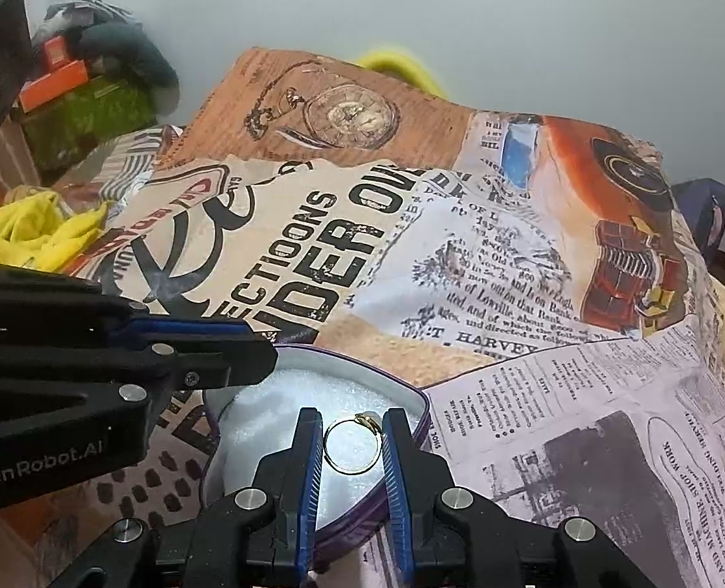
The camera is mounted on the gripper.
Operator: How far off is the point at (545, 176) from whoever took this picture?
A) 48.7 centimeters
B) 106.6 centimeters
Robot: A) 48.7 centimeters
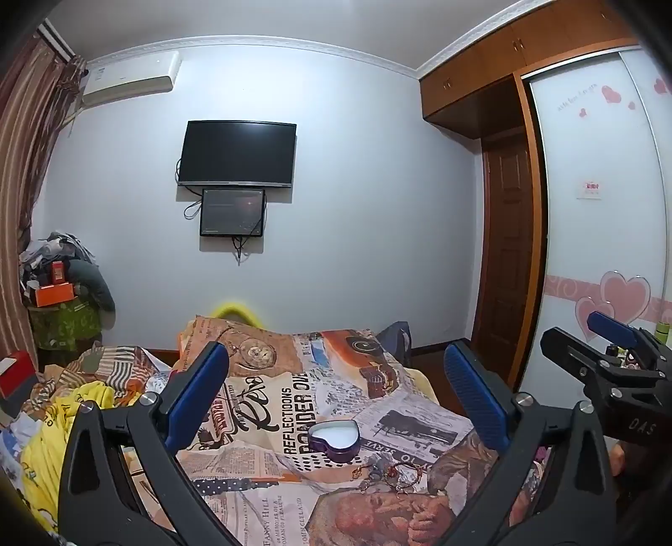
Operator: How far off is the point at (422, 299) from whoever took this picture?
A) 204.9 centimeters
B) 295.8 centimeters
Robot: A) 204.9 centimeters
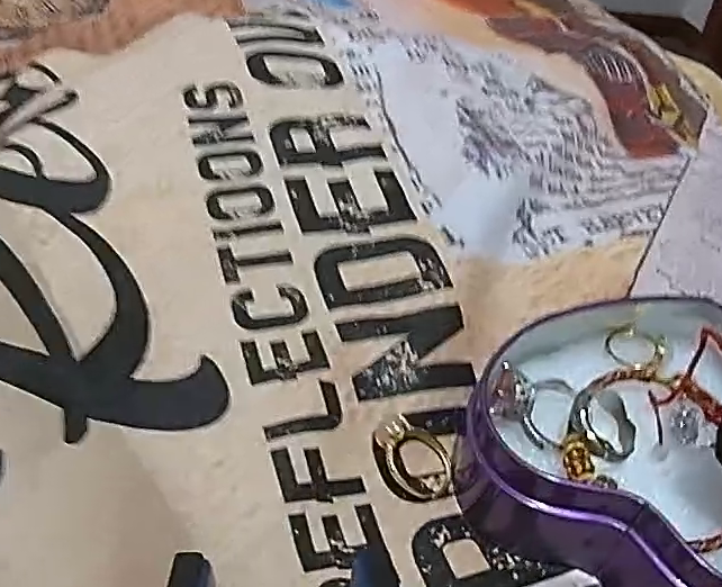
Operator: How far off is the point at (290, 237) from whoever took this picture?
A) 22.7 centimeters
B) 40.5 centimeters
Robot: A) 22.7 centimeters
